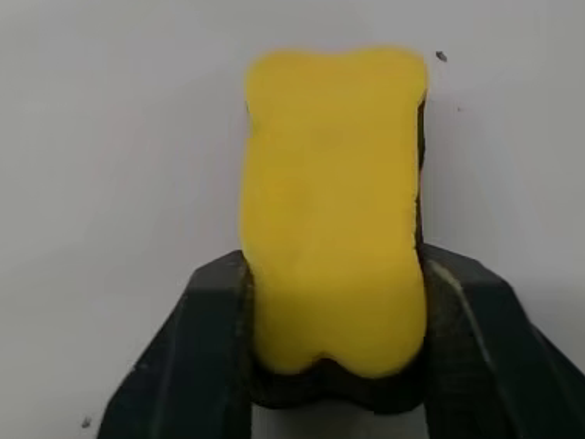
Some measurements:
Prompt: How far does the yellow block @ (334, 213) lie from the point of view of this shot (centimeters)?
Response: 9.2

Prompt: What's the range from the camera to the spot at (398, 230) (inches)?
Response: 3.5

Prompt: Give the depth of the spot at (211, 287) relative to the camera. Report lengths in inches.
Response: 3.0

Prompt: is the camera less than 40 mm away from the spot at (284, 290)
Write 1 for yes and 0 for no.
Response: 0

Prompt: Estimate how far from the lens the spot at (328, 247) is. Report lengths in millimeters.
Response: 89

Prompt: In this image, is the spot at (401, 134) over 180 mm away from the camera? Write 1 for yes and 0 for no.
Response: 0

